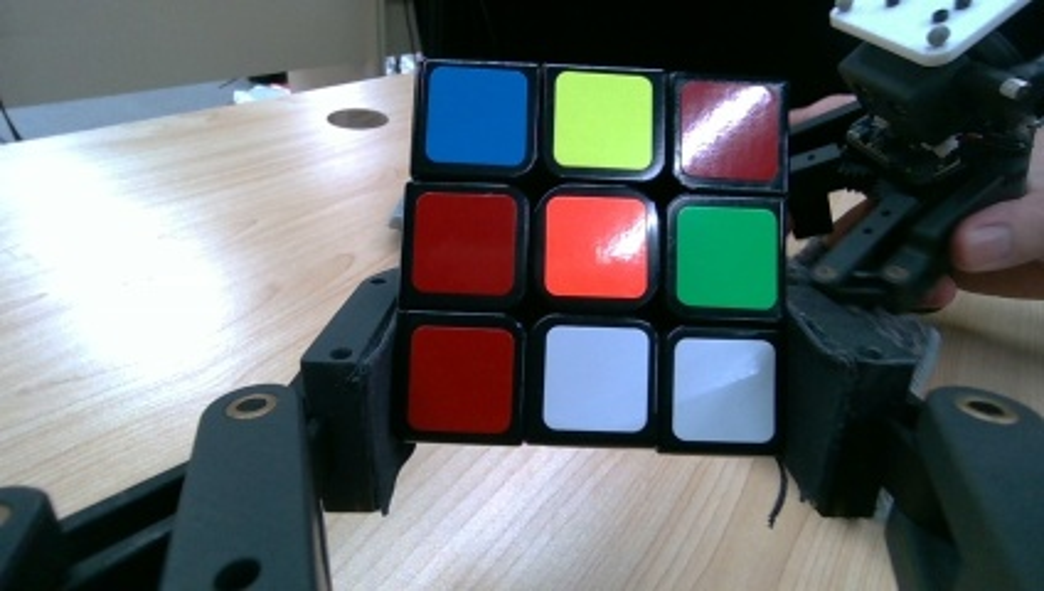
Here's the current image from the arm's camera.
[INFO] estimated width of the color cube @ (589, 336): 0.061 meters.
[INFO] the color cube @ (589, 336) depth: 0.084 meters.
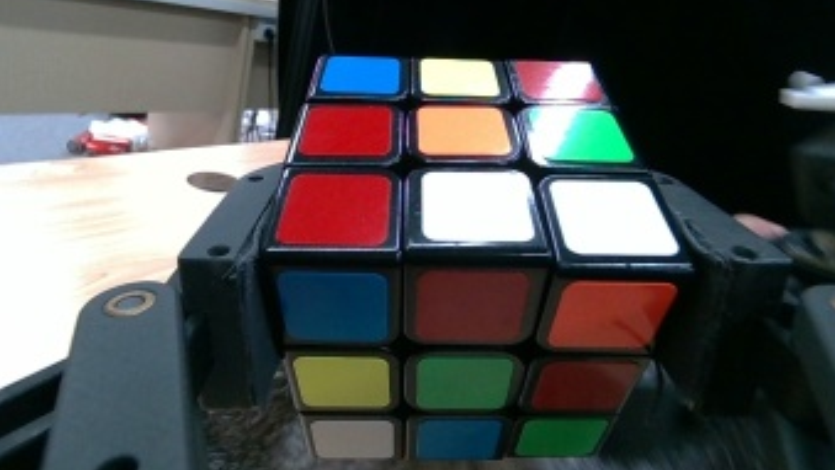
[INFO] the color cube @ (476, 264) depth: 0.075 meters.
